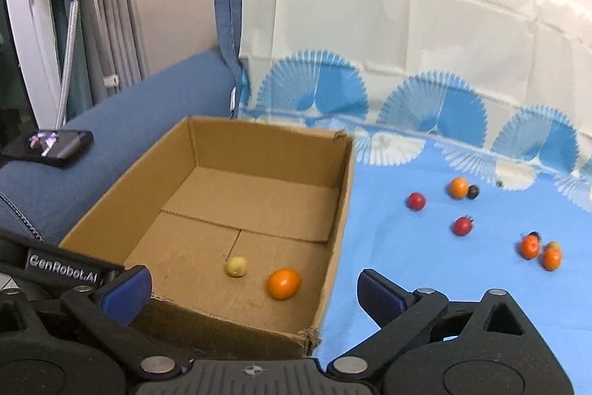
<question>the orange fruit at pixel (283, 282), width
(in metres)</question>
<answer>0.043 m</answer>
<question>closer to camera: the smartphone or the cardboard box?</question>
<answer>the smartphone</answer>
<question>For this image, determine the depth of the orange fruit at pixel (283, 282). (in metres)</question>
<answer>0.368 m</answer>
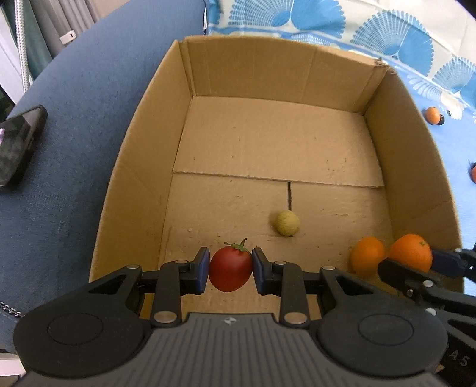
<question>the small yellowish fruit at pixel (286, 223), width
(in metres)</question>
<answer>0.026 m</answer>
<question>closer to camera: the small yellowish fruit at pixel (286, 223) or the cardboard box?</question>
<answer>the small yellowish fruit</answer>
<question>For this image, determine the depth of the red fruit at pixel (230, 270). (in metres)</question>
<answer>0.131 m</answer>
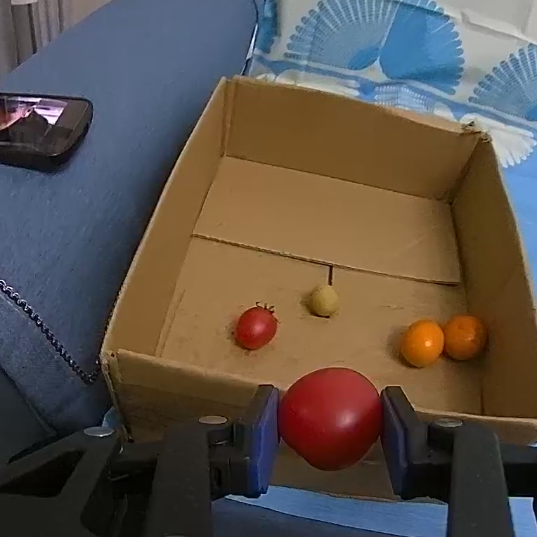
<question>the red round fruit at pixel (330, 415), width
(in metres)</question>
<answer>0.028 m</answer>
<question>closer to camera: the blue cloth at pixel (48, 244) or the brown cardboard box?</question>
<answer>the blue cloth</answer>
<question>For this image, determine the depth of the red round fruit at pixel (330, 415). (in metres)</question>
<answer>0.135 m</answer>
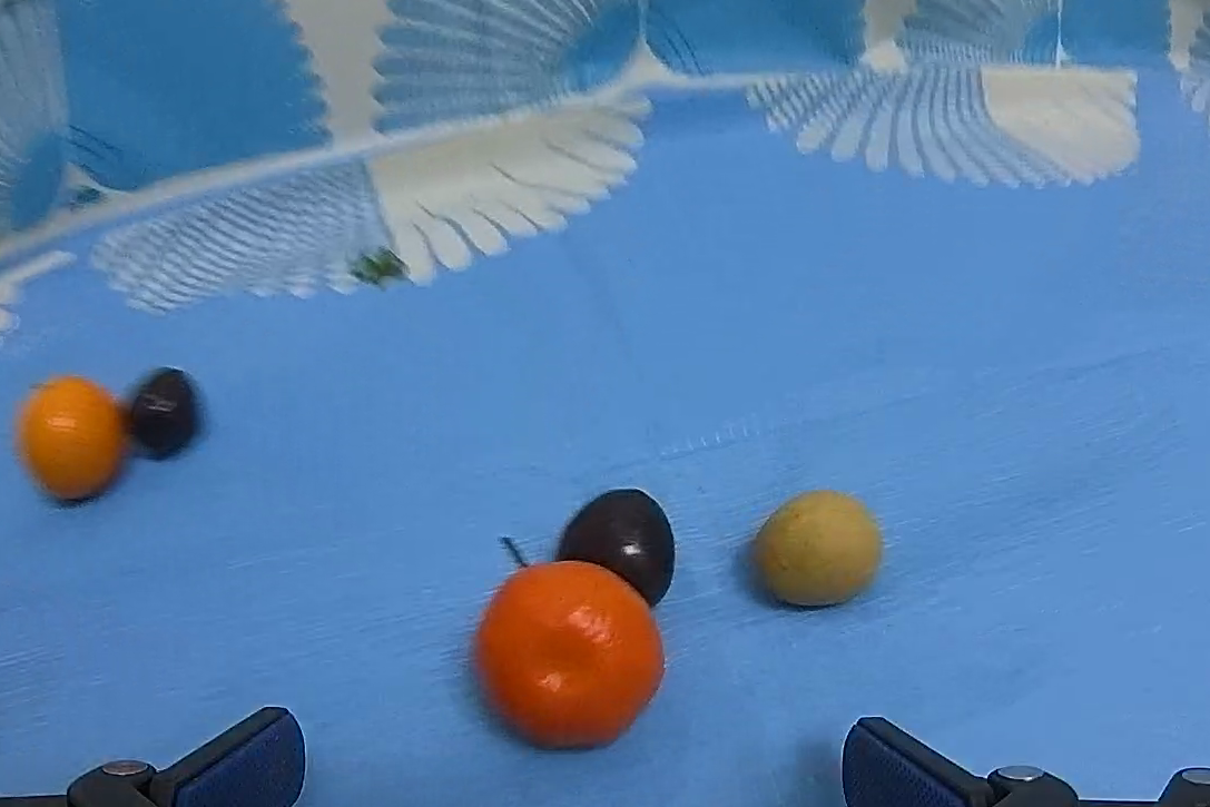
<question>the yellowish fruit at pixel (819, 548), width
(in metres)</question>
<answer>0.029 m</answer>
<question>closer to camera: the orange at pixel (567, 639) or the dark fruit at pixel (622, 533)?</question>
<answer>the orange</answer>
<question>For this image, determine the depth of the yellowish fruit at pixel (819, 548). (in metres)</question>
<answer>0.175 m</answer>
